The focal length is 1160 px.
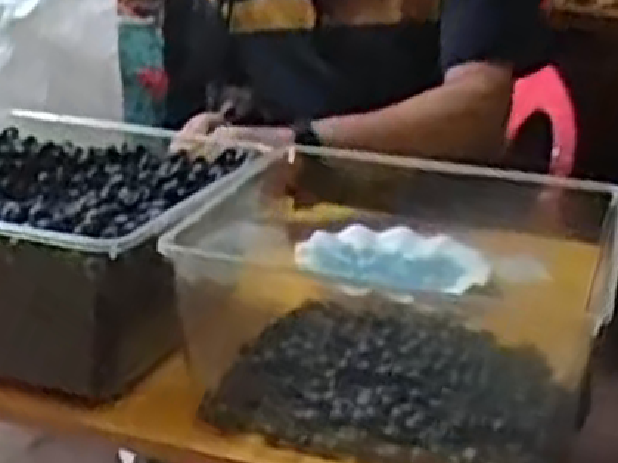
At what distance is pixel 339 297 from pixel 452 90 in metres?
0.475

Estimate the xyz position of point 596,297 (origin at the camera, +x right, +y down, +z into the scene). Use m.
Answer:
(0.244, 0.056, 1.003)

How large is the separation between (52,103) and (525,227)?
0.666 m

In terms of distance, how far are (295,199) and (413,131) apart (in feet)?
0.685

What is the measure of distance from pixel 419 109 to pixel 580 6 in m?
0.581

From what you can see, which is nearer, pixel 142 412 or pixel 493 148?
pixel 142 412

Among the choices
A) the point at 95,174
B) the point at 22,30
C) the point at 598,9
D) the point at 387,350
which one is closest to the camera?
the point at 387,350

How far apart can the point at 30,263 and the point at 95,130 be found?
0.295 m

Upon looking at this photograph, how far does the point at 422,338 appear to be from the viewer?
0.952 m

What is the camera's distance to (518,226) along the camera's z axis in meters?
1.258

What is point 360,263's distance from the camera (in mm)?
1192

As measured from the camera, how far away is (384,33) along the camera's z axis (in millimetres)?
1485

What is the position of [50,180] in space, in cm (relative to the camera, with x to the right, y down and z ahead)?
(-23.8, -4.7, 106.4)

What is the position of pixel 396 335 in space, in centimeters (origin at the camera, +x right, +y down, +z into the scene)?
(7.0, 8.4, 94.2)

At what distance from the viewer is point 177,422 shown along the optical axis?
2.696 feet

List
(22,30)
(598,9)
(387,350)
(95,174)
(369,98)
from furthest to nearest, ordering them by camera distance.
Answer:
(598,9), (369,98), (22,30), (95,174), (387,350)

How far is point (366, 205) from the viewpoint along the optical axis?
123.8cm

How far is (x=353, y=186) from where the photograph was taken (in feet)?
4.034

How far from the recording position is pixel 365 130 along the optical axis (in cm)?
138.5

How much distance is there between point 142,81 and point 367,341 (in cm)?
103.6

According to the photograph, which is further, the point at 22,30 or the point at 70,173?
the point at 22,30

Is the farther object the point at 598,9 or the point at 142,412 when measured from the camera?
the point at 598,9

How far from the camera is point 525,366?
97.9 cm
